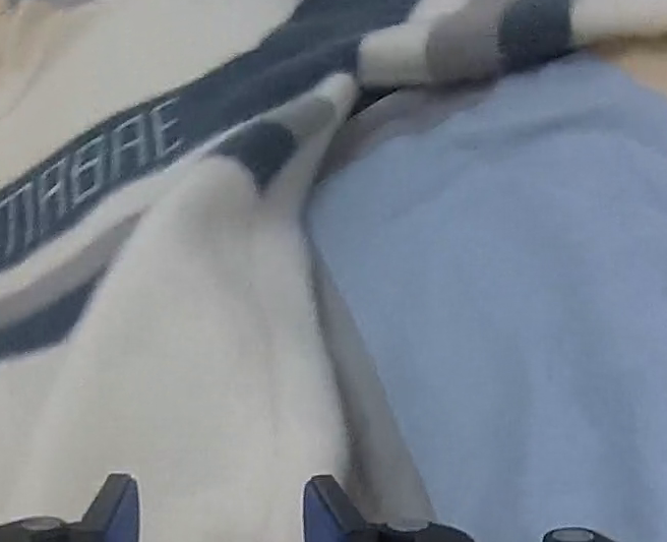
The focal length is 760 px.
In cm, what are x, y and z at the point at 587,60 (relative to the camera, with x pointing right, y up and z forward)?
(11.7, 9.5, 32.1)

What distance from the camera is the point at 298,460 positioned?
235 millimetres

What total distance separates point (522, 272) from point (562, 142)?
0.07 m

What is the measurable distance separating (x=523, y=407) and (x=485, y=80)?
0.17m

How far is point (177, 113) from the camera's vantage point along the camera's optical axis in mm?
392

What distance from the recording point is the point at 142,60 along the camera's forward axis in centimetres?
44.5

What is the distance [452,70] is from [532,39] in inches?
1.60

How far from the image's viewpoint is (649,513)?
0.19 metres

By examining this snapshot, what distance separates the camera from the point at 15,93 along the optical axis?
51.0cm

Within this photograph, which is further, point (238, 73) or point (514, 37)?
point (238, 73)

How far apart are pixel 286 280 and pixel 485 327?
7.9 centimetres

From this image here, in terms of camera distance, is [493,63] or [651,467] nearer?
[651,467]

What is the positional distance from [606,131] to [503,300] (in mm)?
89

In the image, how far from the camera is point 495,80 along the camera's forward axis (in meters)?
0.34

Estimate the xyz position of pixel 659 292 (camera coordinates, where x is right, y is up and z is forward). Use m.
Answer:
(0.109, -0.006, 0.235)

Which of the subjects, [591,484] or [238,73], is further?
[238,73]

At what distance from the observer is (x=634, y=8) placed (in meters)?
0.31

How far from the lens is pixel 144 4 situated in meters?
0.49

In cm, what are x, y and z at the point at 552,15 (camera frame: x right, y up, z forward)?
(10.2, 11.5, 32.0)

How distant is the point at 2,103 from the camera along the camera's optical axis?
1.673 feet

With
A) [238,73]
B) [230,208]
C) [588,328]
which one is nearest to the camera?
[588,328]

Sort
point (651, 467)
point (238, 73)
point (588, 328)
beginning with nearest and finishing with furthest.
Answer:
point (651, 467) < point (588, 328) < point (238, 73)

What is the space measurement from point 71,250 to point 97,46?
0.20 m
